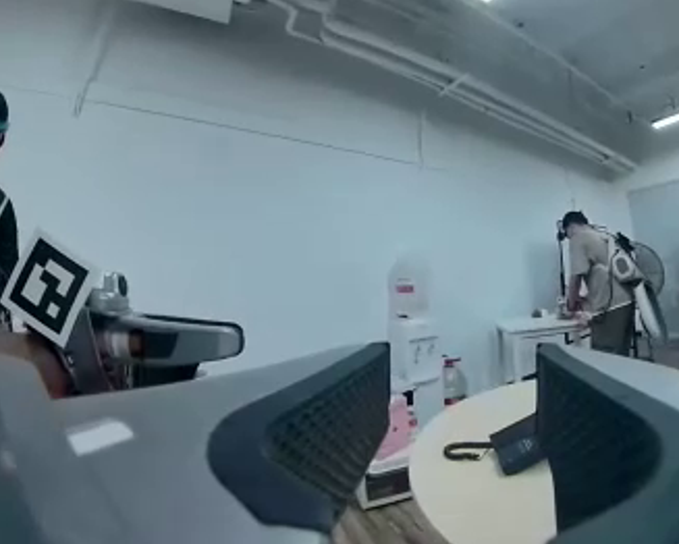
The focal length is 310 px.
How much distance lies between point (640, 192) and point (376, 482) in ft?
17.11

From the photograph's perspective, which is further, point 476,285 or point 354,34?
point 476,285

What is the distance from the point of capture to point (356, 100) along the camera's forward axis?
2440mm

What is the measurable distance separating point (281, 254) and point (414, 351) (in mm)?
1132

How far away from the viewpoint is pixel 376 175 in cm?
249.0

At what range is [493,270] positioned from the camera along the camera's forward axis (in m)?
2.80

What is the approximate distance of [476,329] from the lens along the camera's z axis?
8.941 feet

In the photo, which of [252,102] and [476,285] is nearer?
[252,102]

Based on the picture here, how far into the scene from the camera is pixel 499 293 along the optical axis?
2.82 metres

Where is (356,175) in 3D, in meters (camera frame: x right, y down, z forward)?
(0.105, -0.749, 2.442)

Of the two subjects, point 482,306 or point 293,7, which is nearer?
point 293,7

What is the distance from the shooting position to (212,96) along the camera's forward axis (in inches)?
84.35

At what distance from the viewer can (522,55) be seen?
249.1 centimetres

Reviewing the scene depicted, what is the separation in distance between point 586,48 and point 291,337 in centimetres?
423.3

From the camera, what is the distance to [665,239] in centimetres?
294.8

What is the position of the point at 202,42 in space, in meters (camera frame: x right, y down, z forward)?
(-1.185, -1.621, 2.090)

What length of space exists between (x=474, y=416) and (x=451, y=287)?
1906mm

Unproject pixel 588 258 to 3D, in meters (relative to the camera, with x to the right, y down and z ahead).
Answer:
(1.700, -0.014, 1.743)

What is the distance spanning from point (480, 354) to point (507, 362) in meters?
0.28

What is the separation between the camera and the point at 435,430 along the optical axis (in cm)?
81.4

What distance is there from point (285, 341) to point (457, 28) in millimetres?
2891
